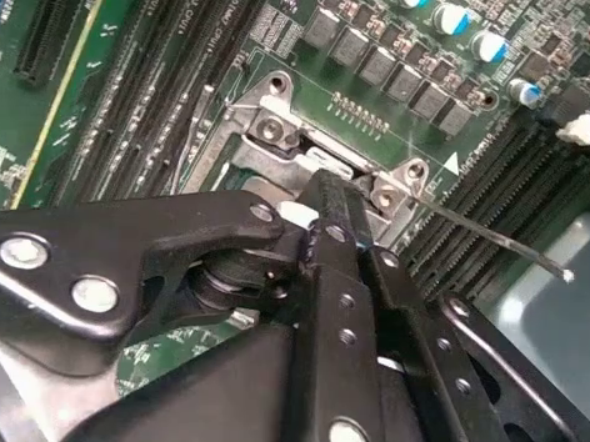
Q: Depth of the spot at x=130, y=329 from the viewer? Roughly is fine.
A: 0.07 meters.
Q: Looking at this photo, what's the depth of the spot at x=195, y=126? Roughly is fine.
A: 0.17 meters.
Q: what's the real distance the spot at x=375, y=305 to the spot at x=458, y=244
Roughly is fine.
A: 0.09 meters.
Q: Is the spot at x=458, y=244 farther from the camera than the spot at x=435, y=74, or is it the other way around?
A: The spot at x=458, y=244.
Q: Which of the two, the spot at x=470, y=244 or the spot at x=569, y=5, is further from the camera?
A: The spot at x=470, y=244.
